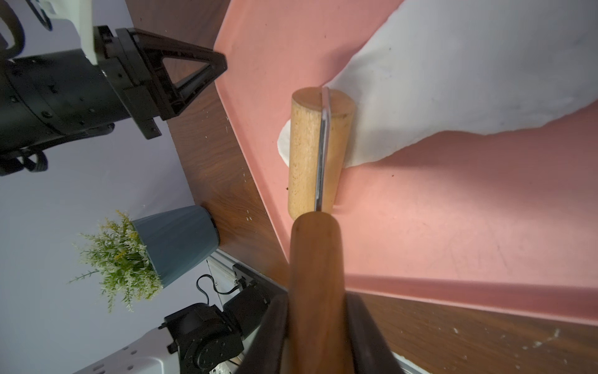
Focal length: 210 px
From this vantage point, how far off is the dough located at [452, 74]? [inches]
4.2 inches.
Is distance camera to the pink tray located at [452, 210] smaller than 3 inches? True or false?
False.
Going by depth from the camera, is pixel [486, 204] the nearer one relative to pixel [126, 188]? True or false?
True.
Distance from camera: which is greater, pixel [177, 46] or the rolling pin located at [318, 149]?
Pixel [177, 46].
